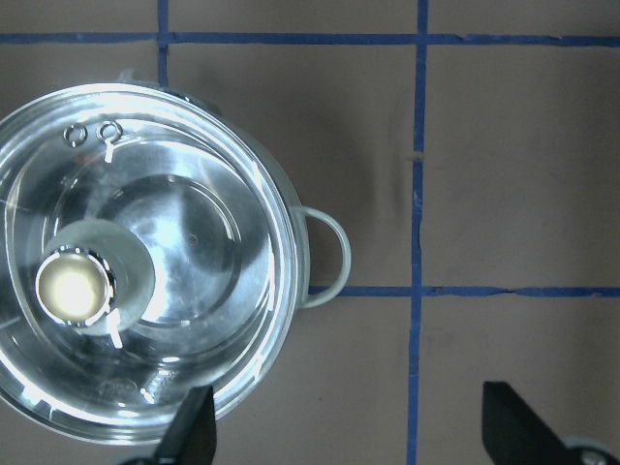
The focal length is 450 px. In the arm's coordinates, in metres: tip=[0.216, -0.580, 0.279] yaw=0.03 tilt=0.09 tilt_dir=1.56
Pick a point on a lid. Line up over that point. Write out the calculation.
Lid: at (126, 155)
Spot straight below the gripper: (324, 285)
Error right in the picture ≈ -0.161 m
Error up in the picture ≈ 0.121 m
Picture right, in the arm's axes = (cos(yaw), sin(yaw)) = (cos(0.03), sin(0.03)) = (1.000, 0.030)
Picture up, in the arm's axes = (-sin(yaw), cos(yaw)) = (-0.030, 1.000)
Move = error right × picture right + error up × picture up = -0.161 × (1.000, 0.030) + 0.121 × (-0.030, 1.000) = (-0.165, 0.116) m
Target = tip + move = (0.216, -0.580) + (-0.165, 0.116) = (0.051, -0.464) m
Distance to move = √((-0.165)² + 0.116²) = 0.202 m
Lined up before moving (within 0.02 m)? 0.202 ≥ 0.02, so no
